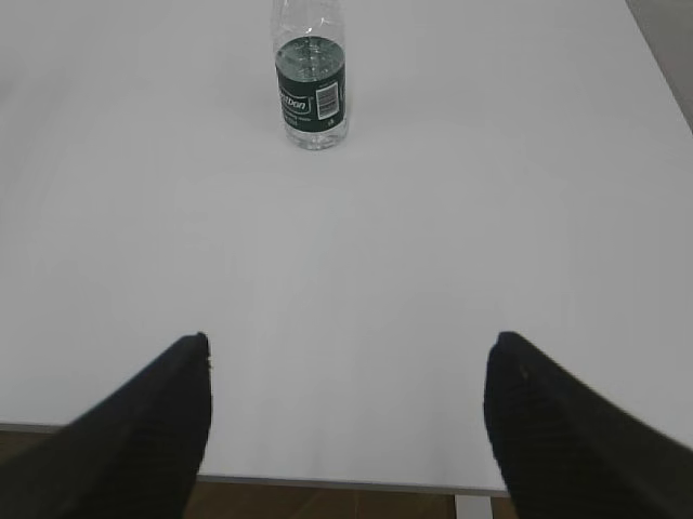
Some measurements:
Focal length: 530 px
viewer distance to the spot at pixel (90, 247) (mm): 420
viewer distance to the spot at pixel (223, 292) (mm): 393
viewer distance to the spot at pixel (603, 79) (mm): 531
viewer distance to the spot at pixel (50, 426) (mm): 338
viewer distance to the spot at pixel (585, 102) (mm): 512
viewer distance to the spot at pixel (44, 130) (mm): 502
